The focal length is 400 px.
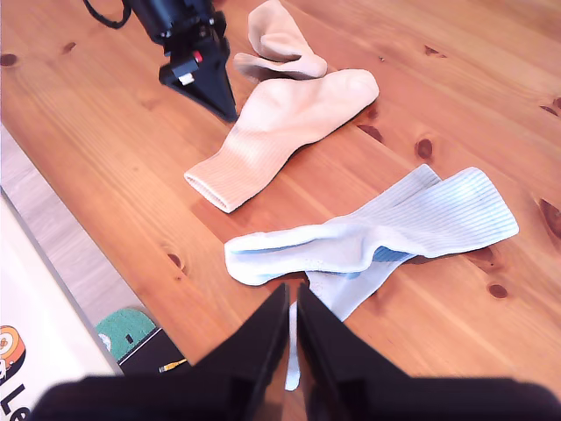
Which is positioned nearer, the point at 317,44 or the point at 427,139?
the point at 427,139

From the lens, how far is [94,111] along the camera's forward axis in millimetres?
463

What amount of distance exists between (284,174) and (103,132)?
0.215m

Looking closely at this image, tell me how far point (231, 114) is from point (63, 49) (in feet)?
1.014

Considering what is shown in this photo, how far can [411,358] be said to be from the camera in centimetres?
30.8

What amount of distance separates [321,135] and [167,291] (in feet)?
0.701

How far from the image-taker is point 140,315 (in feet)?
3.582

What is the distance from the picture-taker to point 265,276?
1.061 feet

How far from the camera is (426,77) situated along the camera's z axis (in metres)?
0.436

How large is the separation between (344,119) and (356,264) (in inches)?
7.00

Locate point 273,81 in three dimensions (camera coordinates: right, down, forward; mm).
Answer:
(-13, -137, 413)

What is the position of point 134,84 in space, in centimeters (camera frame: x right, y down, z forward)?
(-18.2, -15.4, 47.7)

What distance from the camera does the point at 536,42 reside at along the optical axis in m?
0.444

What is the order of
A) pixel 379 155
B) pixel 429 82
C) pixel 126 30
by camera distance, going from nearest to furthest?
1. pixel 379 155
2. pixel 429 82
3. pixel 126 30

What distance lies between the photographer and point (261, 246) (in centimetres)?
31.9

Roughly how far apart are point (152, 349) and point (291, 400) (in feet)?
2.485

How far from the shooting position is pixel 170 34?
0.308 metres

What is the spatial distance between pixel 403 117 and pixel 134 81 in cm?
31.8

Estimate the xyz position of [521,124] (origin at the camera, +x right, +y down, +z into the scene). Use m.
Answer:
(0.233, -0.087, 0.395)

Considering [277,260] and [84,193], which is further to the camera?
[84,193]

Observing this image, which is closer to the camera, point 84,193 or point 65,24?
point 84,193

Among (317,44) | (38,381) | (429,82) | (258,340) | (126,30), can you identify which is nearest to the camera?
(258,340)

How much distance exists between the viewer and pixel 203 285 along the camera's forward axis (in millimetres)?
352
